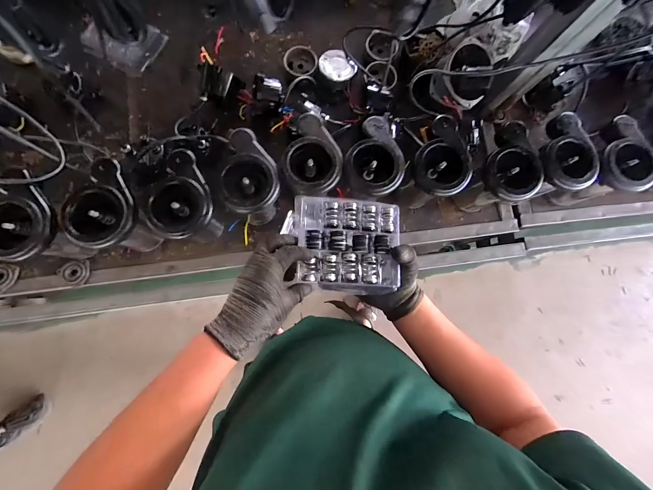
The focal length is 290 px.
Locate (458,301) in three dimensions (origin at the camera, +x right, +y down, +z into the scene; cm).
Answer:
(71.1, 30.5, 155.1)

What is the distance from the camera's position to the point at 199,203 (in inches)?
21.42

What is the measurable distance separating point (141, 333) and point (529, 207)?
184.7cm

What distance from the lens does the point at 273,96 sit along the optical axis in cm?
70.5

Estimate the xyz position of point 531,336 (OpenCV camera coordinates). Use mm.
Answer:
(1065, 478, 1495)

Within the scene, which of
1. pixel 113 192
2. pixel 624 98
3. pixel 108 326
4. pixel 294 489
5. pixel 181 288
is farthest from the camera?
pixel 108 326

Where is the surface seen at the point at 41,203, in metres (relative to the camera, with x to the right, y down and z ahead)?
(-0.528, -0.077, 0.532)

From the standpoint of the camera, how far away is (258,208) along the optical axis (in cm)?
56.6

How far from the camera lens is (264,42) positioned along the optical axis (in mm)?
821

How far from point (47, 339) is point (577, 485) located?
1.838 m

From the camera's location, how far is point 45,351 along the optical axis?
1297 mm

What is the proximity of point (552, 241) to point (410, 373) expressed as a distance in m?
0.593

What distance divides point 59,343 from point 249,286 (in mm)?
1565

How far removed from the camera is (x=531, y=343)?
4.899 ft

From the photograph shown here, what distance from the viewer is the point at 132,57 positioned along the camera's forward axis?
0.733 metres

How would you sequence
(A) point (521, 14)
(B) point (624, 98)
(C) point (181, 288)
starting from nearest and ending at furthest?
(A) point (521, 14), (C) point (181, 288), (B) point (624, 98)

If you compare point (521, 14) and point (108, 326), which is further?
point (108, 326)

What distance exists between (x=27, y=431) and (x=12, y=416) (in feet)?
0.334

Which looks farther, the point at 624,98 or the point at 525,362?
the point at 525,362

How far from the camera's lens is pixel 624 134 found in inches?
24.57

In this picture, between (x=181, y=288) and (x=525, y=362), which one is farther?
(x=525, y=362)

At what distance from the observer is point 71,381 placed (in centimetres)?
137.2

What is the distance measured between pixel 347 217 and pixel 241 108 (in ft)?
1.706
